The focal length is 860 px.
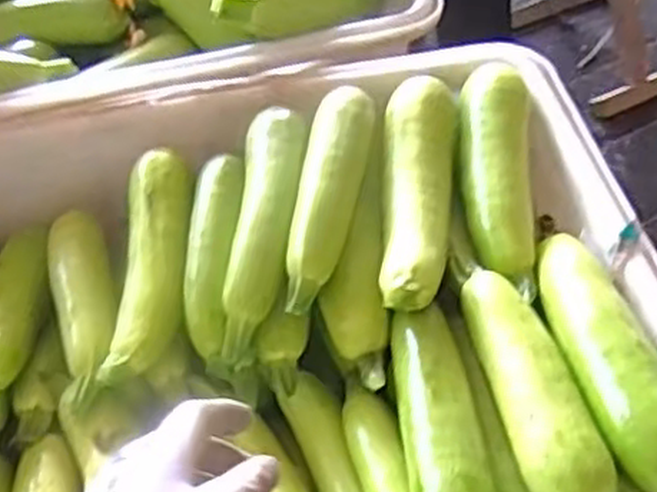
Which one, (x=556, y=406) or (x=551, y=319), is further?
(x=551, y=319)

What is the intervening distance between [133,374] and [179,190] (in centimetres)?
17.2

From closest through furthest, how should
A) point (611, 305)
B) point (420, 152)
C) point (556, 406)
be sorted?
point (556, 406), point (611, 305), point (420, 152)

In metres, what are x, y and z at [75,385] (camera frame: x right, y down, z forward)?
(-0.216, 0.118, 0.708)

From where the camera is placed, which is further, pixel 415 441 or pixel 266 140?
pixel 266 140

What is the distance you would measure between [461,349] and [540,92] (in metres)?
0.27

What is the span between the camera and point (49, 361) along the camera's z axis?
0.77m

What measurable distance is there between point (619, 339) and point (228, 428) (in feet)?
1.01

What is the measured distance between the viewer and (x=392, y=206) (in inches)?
29.00

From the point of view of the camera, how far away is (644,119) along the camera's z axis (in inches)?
54.21

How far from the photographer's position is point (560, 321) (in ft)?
2.21

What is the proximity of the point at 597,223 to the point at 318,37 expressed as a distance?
0.33 m

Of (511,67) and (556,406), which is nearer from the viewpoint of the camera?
(556,406)

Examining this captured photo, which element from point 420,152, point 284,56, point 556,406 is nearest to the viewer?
point 556,406

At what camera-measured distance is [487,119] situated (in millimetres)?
785

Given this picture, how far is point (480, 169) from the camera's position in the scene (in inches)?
29.84

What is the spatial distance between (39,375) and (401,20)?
19.59 inches

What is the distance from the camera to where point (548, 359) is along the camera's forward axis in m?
0.63

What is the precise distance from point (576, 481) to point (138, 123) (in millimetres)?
492

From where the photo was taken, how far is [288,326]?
70.9 cm

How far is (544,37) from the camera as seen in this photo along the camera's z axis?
58.51 inches

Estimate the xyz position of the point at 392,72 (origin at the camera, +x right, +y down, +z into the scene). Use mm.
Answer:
(56, -157, 824)

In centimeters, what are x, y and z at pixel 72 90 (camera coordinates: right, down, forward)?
(-24.2, -14.6, 81.3)
